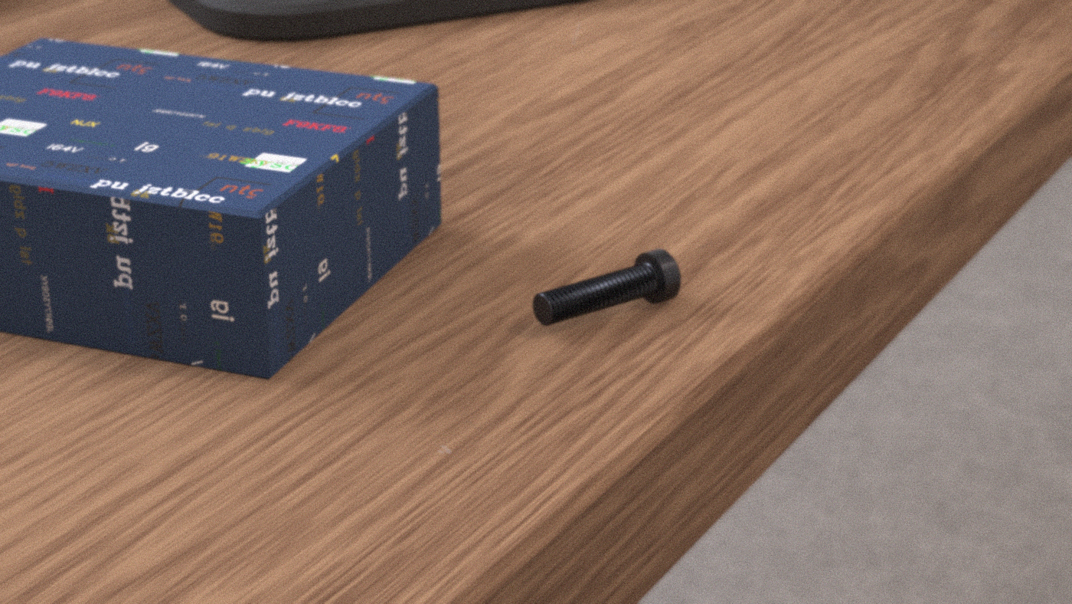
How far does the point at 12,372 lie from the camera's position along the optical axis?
302 millimetres

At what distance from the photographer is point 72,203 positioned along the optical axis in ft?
0.98

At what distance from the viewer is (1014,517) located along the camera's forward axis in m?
1.49

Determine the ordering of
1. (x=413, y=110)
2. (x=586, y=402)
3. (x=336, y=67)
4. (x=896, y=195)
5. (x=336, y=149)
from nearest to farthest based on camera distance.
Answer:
1. (x=586, y=402)
2. (x=336, y=149)
3. (x=413, y=110)
4. (x=896, y=195)
5. (x=336, y=67)

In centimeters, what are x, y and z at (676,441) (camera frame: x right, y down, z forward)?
(2.2, 2.2, 29.1)

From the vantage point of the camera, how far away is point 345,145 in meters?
0.32

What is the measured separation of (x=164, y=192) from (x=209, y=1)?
19.3 centimetres

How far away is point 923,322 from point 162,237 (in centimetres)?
159.2

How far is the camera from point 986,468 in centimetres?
155.8

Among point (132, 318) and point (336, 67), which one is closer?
point (132, 318)

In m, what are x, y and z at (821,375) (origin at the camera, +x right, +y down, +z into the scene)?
(0.053, 0.014, 0.344)

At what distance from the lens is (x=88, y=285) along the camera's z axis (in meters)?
0.30

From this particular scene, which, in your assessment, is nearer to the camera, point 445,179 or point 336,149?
point 336,149

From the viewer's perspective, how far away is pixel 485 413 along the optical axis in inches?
11.40

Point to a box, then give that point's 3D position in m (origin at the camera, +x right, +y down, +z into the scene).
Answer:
[203, 200], at (-0.053, -0.016, 0.292)

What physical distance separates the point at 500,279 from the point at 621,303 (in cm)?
2.7

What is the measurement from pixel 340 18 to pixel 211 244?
0.19 meters

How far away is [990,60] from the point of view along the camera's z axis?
46.2cm
